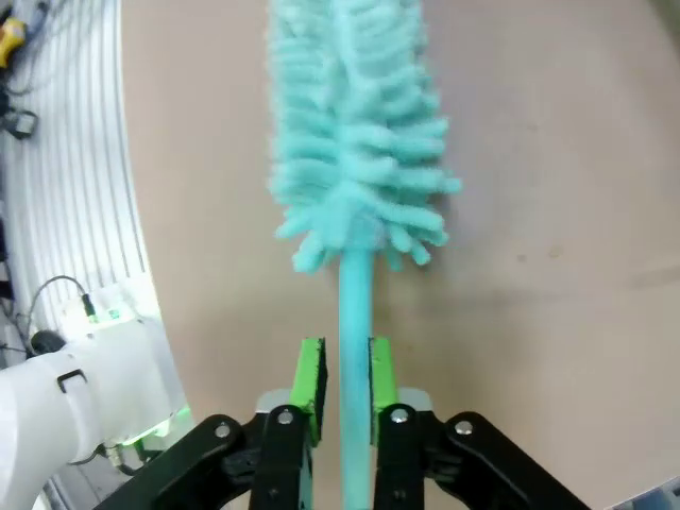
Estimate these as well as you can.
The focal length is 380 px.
Question: I'm trying to figure out how much farther back point x=478, y=87 is than point x=390, y=400. Any idea?
a: 2.8 inches
b: 6.9 inches
c: 4.4 inches
d: 1.8 inches
Answer: c

Question: From the camera's viewpoint, is point x=61, y=108 closer in than point x=237, y=381?
a: Yes
b: No
Answer: b

Question: Which one is closer to the lens, point x=292, y=74 or point x=222, y=170, in this image?
a: point x=292, y=74
b: point x=222, y=170
Answer: a

